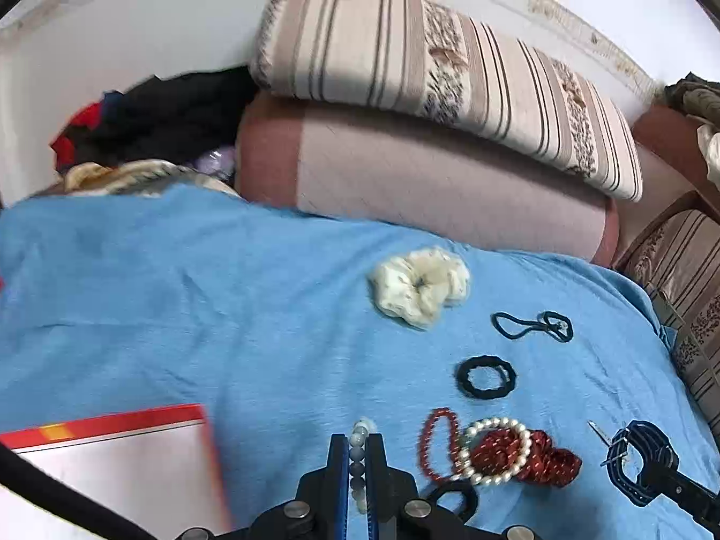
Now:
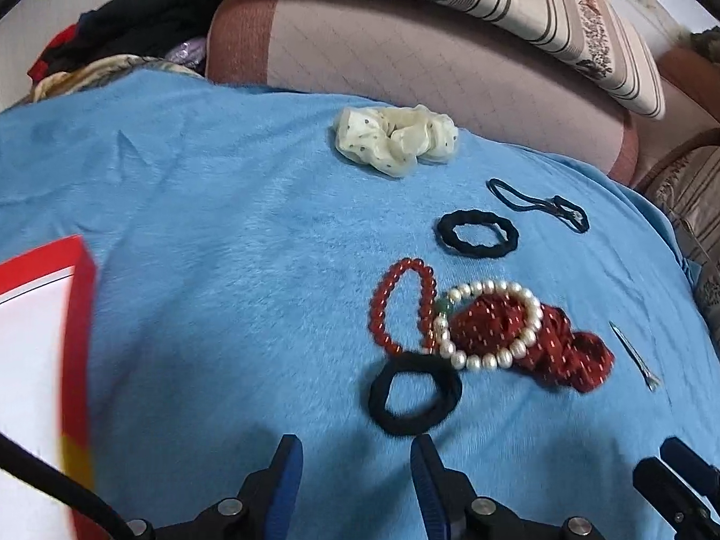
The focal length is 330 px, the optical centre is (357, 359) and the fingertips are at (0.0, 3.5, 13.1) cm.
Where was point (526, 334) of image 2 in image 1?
[519, 459]
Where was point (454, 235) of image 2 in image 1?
[470, 383]
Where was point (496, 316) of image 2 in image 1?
[499, 449]
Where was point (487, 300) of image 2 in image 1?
[494, 435]
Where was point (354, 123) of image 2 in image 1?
[391, 282]
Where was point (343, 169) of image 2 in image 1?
[383, 324]
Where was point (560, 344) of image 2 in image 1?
[542, 463]
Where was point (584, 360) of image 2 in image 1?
[560, 468]
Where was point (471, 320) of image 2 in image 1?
[483, 452]
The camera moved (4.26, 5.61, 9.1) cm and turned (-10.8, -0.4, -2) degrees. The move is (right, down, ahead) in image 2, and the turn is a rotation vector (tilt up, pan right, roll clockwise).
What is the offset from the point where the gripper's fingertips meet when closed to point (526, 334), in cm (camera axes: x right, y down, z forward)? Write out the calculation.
In image 1: (519, 459)
Lens distortion: too large to triangulate
Depth ≈ 16.2 cm
Right of the camera ≈ 9.1 cm
Down from the camera ≈ -1.4 cm
From the fingertips = (right, down, depth) - fingertips = (9.1, -1.4, 16.2) - (0.0, 3.5, 13.1) = (9.1, -4.9, 3.1) cm
Is that point where the fingertips would close? no
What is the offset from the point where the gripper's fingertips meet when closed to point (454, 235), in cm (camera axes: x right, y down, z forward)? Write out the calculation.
In image 1: (470, 383)
Lens distortion: too large to triangulate
Depth ≈ 21.3 cm
Right of the camera ≈ 6.8 cm
Down from the camera ≈ -8.7 cm
From the fingertips = (right, down, depth) - fingertips = (6.8, -8.7, 21.3) - (0.0, 3.5, 13.1) = (6.8, -12.2, 8.2) cm
Is that point where the fingertips would close? no
